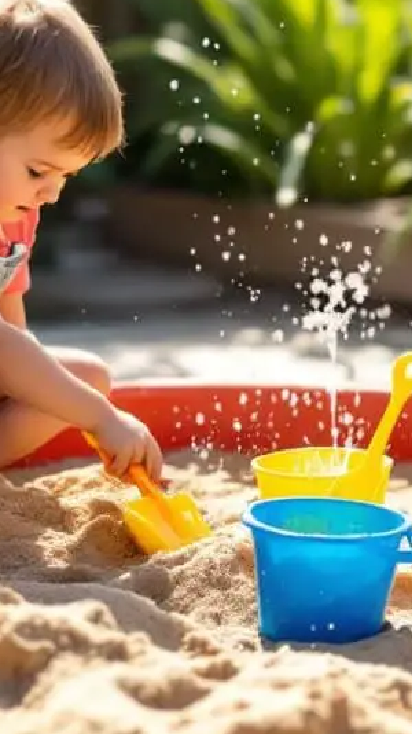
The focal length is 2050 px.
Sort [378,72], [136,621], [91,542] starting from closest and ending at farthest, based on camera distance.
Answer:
[136,621], [91,542], [378,72]

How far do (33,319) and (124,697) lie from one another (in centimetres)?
297

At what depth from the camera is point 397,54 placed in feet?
16.4

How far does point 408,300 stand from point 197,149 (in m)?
0.96

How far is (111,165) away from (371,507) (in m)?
3.65

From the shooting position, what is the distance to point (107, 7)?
637 cm

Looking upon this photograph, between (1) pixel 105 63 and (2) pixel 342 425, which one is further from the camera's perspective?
(2) pixel 342 425

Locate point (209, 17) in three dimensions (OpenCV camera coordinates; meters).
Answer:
(0.01, -0.98, 5.72)

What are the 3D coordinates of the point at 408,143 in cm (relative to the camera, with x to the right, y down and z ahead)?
(51, -56, 514)

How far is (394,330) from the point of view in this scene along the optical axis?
179 inches

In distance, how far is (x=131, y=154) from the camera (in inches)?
236

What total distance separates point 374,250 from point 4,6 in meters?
2.22

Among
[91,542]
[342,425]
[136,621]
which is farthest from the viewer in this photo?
[342,425]

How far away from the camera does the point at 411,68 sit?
16.8 feet

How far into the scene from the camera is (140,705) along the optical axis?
1803 mm

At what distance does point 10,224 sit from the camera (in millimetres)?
2914

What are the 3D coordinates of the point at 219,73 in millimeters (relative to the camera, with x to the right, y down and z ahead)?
(33, -751, 5225)

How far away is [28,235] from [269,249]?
2.19m

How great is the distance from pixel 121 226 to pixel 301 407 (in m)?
2.57

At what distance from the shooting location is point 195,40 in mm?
5669

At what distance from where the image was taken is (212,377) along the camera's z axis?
3493 millimetres

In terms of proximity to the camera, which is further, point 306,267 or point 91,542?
point 306,267

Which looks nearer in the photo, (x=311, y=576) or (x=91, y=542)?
(x=311, y=576)
